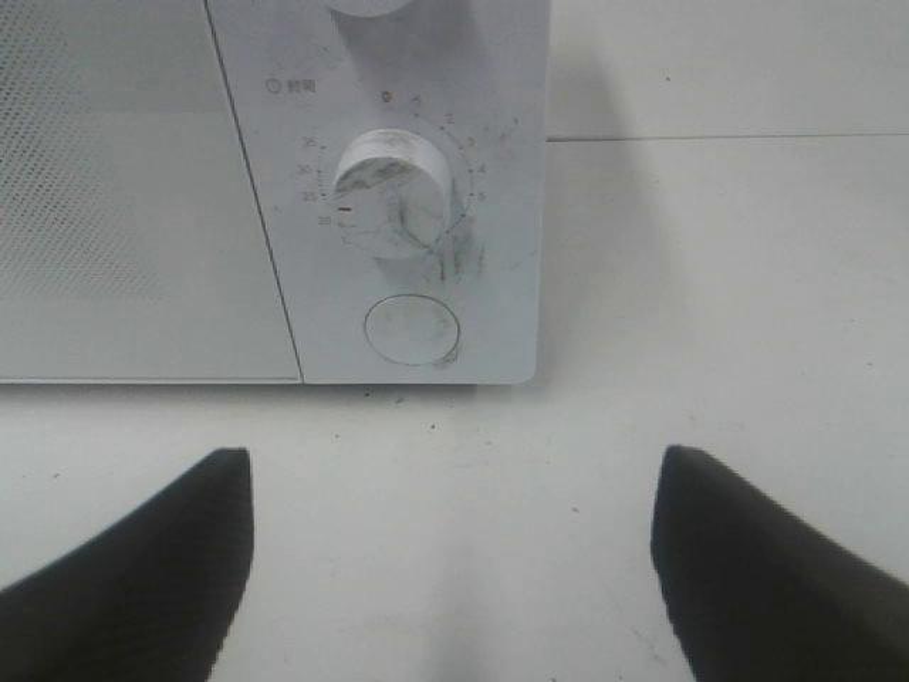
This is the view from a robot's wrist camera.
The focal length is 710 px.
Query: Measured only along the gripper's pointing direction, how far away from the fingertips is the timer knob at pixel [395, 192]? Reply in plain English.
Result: For the fingertips to be even with the timer knob at pixel [395, 192], the arm must advance 10.7cm.
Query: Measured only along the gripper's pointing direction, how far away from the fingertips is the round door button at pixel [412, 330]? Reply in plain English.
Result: For the fingertips to be even with the round door button at pixel [412, 330], the arm must advance 14.4cm.
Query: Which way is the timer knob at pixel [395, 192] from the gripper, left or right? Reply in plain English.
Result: Relative to the gripper, the timer knob at pixel [395, 192] is on the left.
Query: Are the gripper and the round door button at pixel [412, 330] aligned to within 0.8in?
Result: no
